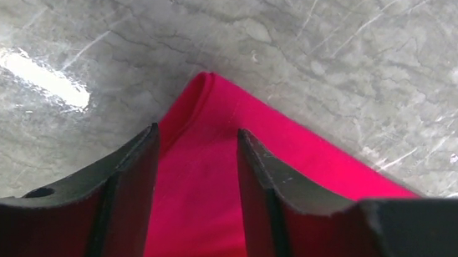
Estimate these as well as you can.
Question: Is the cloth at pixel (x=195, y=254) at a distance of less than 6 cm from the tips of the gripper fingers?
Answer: no

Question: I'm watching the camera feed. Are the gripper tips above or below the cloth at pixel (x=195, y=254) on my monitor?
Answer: above

